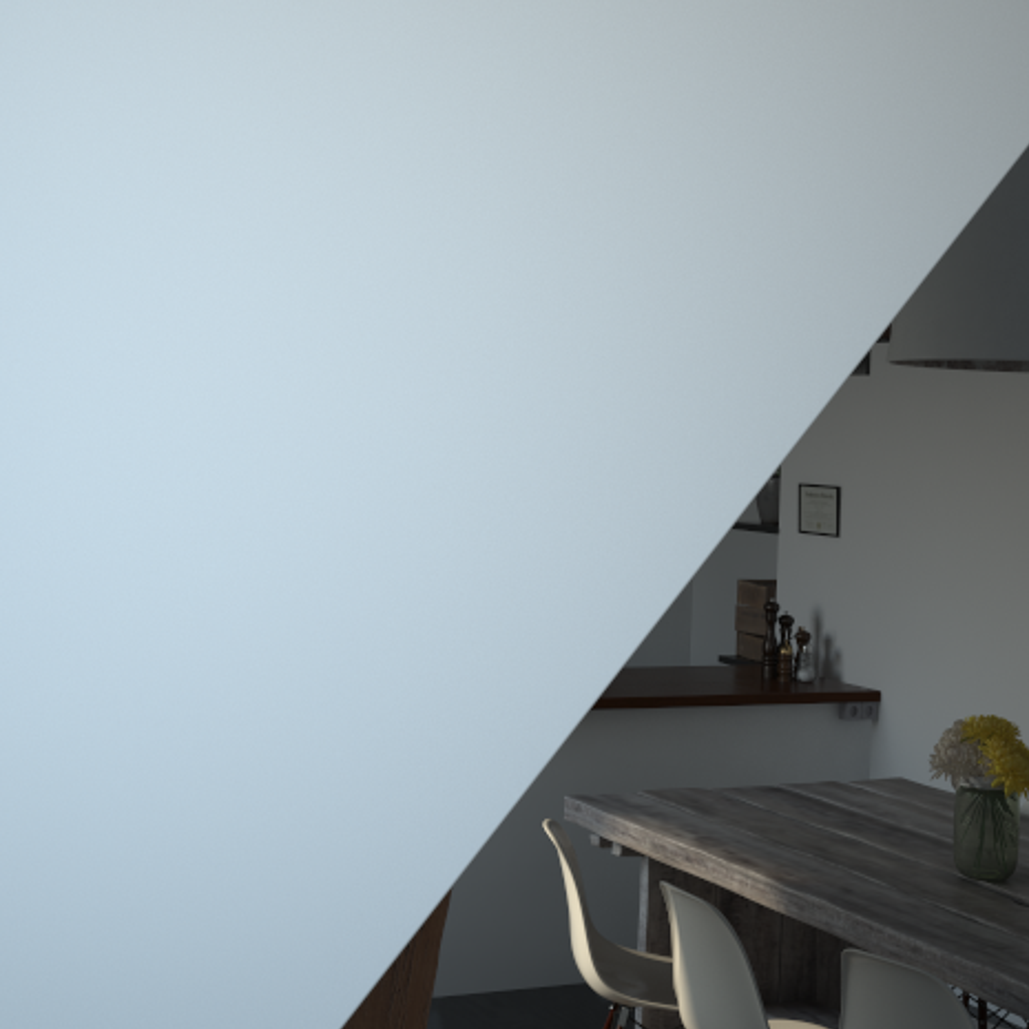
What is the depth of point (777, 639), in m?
6.960
